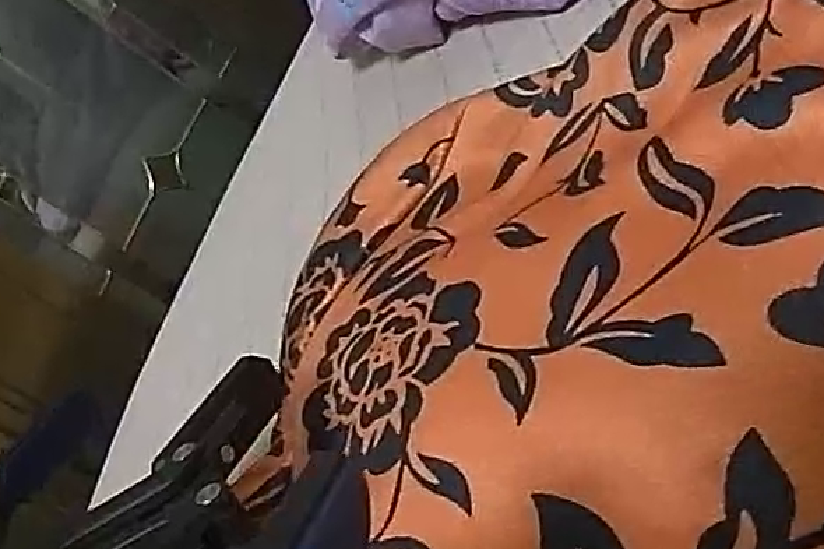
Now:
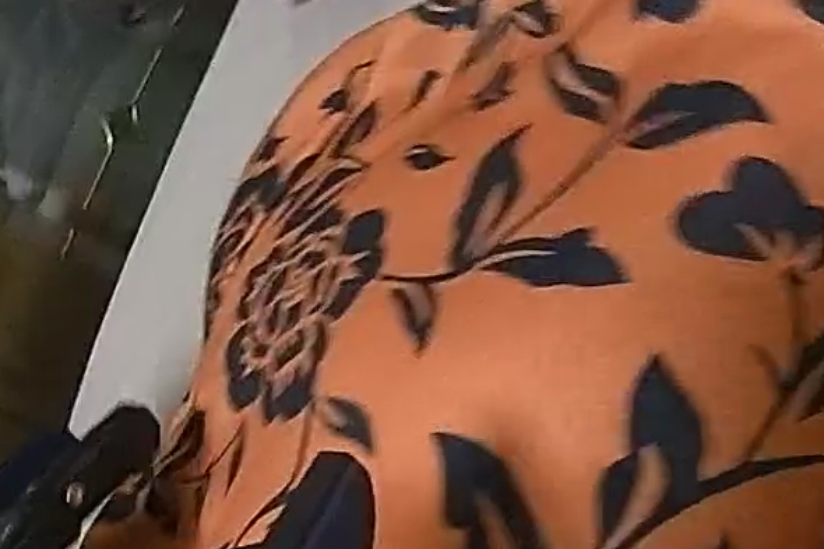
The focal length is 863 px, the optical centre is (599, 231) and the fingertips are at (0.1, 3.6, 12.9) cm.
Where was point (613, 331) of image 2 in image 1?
[710, 408]
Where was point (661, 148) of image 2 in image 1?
[754, 245]
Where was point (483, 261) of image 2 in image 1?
[583, 339]
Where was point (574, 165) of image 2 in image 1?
[670, 255]
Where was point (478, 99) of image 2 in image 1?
[568, 185]
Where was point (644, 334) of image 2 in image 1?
[739, 412]
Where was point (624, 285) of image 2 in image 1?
[721, 368]
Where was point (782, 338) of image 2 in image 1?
out of view
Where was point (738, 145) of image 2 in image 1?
out of view
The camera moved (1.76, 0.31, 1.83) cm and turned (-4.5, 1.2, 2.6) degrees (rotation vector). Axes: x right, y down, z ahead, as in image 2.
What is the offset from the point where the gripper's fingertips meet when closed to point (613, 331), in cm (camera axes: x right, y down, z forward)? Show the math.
Same point in image 1: (710, 408)
Lens distortion: small
Without the rotation = (710, 408) rotated by (4.5, -1.2, -2.6) degrees = (697, 333)
Parallax in x = 697 - 613 = 84 px
Pixels from centre = 697 - 599 = 98 px
Depth = (focal length · move right - pixels from centre · move ahead) / parallax = (863 · 1.76 - 98 · 1.83) / 84 = (1518.88 - 179.34) / 84 = 1339.54 / 84 = 15.9 cm
Right of the camera = (x - centre x) · depth / focal length = (613 - 599) · 15.9 / 863 = 0.3 cm
Down from the camera = (y - centre y) · depth / focal length = (331 - 231) · 15.9 / 863 = 1.8 cm
From the fingertips = (right, down, depth) - fingertips = (0.3, 1.8, 15.9) - (0.1, 3.6, 12.9) = (0.2, -1.8, 3.0) cm
Would closing now pinch that exact spot? no
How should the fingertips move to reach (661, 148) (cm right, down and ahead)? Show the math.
Same point in image 1: (754, 245)
Lens distortion: small
Without the rotation = (754, 245) rotated by (4.5, -1.2, -2.6) degrees = (735, 171)
Parallax in x = 735 - 661 = 74 px
Pixels from centre = 735 - 599 = 136 px
Depth = (focal length · move right - pixels from centre · move ahead) / parallax = (863 · 1.76 - 136 · 1.83) / 74 = (1518.88 - 248.88) / 74 = 1270 / 74 = 17.2 cm
Right of the camera = (x - centre x) · depth / focal length = (661 - 599) · 17.2 / 863 = 1.2 cm
Down from the camera = (y - centre y) · depth / focal length = (148 - 231) · 17.2 / 863 = -1.7 cm
From the fingertips = (right, down, depth) - fingertips = (1.2, -1.7, 17.2) - (0.1, 3.6, 12.9) = (1.1, -5.3, 4.3) cm
Would closing now pinch that exact spot? no
